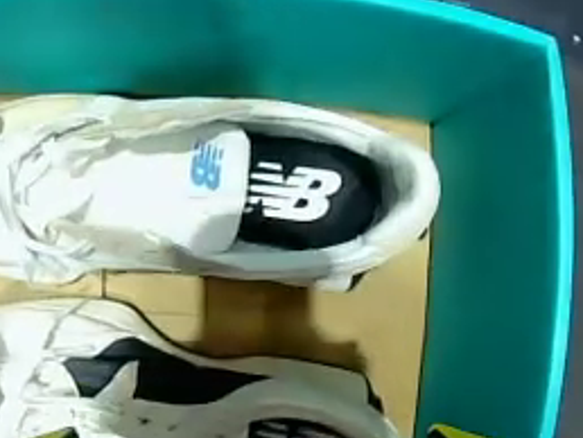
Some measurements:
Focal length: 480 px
[request] What is the true 3D distance from the shoe tongue at (177, 186) to the shoebox at (367, 330) in mm? No need to be exact. Tell me briefly.
[reply] 158 mm
[request] Jaw opening for the shoe tongue at (177, 186) in mm? No need to be exact. Tell me briefly.
[reply] Looks like 50 mm.
[request] Could you check which is nearer to the camera, the shoebox at (367, 330) or the insole at (312, 197)? Tell me briefly.
[reply] The insole is closer to the camera.
